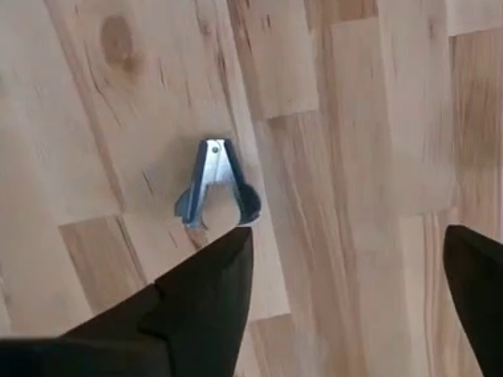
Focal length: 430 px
**Question:** Along the approach direction, how far is the staple remover at (216, 185) past the fingertips?
Options: 6.3 inches | 4.0 inches | 2.5 inches | 9.9 inches
**Answer:** 6.3 inches

**Question:** From the wrist camera view, is the staple remover at (216, 185) on the gripper's left side?
Options: No | Yes
**Answer:** Yes

